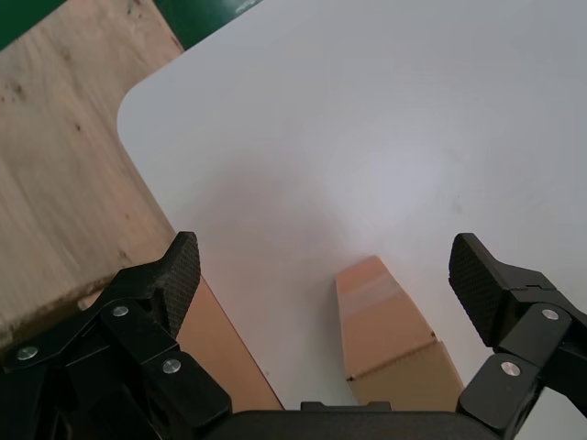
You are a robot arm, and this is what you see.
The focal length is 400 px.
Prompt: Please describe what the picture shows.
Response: An open black two-fingered gripper is positioned above a white surface with a small brown cardboard box on it, beside a wooden surface with a green area in the upper corner.

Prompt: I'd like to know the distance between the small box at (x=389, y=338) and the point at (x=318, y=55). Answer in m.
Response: 0.301 meters

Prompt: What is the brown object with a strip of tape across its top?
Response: A small cardboard box

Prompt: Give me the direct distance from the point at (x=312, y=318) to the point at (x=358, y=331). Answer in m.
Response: 0.211 meters

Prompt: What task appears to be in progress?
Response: The gripper appears to be positioned to pick up a small cardboard box.

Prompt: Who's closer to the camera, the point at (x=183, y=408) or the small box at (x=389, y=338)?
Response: The point at (x=183, y=408)

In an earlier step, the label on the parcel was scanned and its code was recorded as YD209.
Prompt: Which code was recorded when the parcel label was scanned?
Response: The recorded code was YD209.

